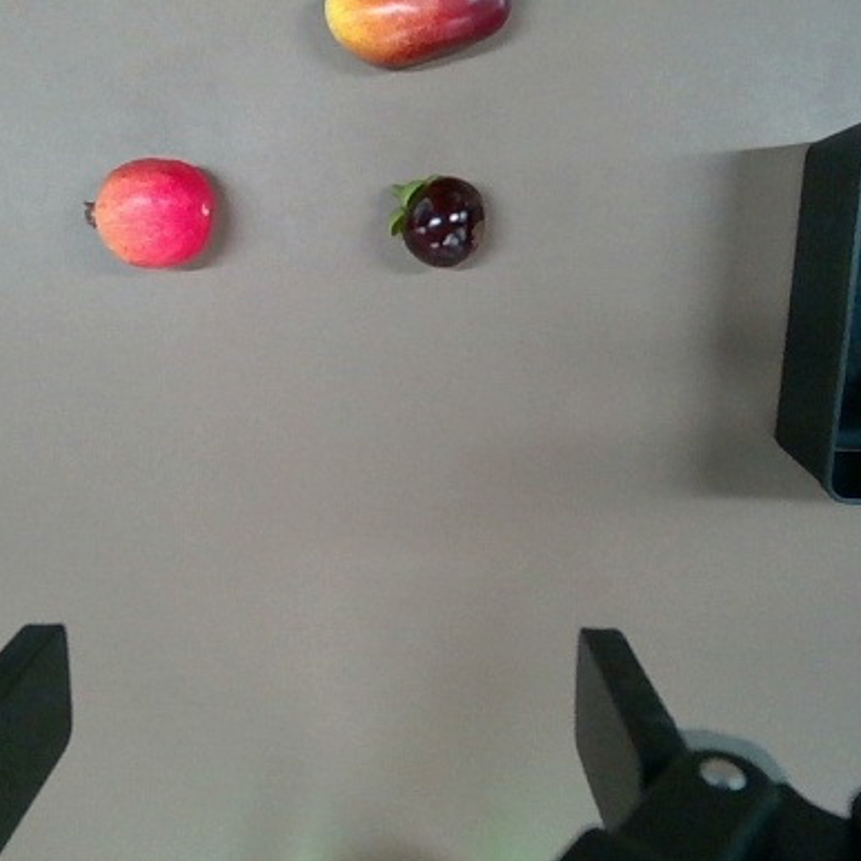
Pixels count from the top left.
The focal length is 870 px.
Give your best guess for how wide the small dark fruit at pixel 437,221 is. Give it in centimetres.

Best guess: 6.2 cm.

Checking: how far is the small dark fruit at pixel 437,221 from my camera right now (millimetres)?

Estimated at 572 mm.

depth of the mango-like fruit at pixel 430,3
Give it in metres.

Roughly 0.548 m from the viewpoint.

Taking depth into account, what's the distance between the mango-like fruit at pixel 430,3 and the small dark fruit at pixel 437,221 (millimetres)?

roughly 138 mm

